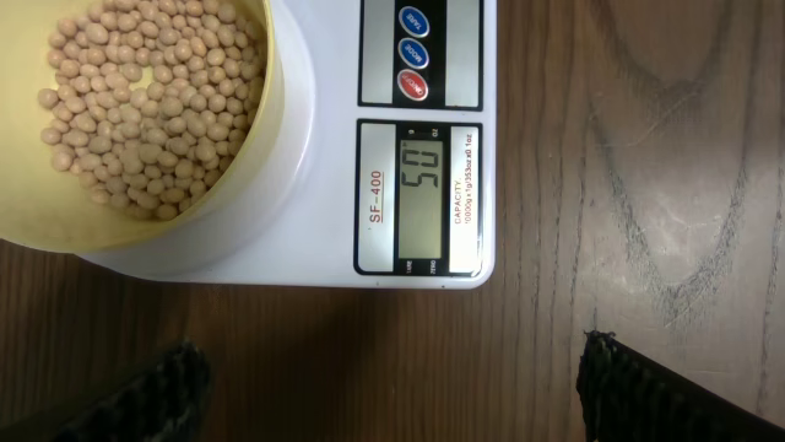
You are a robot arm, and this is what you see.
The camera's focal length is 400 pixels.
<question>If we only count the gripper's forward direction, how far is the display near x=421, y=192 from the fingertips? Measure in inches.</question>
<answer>3.6 in</answer>
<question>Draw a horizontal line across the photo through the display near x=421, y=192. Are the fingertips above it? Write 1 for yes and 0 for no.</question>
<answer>0</answer>
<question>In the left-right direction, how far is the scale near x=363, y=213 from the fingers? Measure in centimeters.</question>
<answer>Left 1.3 cm</answer>
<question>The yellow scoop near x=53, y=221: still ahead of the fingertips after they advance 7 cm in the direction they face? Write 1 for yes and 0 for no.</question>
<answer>0</answer>
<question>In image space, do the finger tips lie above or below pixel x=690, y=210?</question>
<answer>Below</answer>
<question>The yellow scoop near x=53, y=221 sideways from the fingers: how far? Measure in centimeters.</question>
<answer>Left 10.9 cm</answer>
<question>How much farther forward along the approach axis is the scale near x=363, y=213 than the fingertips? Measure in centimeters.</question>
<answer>8.7 cm</answer>
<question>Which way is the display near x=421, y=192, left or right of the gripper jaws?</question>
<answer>Right</answer>
